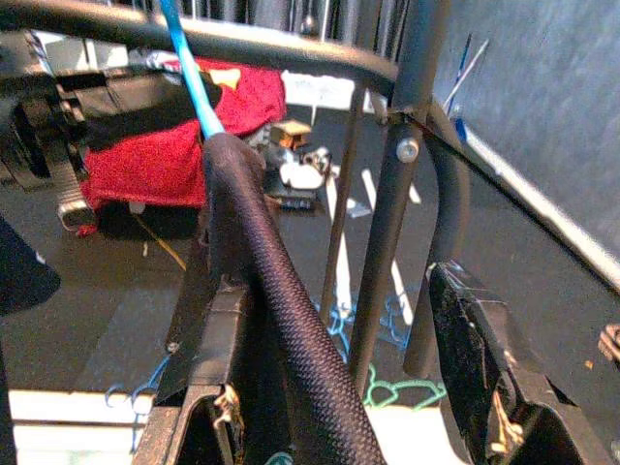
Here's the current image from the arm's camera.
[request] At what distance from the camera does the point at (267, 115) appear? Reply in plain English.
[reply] I'd say 49.8 inches.
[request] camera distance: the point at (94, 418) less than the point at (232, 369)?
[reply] no
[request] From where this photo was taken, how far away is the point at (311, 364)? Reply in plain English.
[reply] Around 2.8 inches.
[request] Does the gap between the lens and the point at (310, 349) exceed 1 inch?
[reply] yes
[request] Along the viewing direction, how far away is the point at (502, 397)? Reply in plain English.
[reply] It's 2.6 inches away.
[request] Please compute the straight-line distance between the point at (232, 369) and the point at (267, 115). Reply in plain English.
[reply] I'd say 49.8 inches.
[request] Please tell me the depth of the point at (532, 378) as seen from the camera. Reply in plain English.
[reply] The camera is 2.6 inches from the point at (532, 378).
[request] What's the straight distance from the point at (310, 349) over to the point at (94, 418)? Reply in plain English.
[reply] It comes to 38.2 inches.
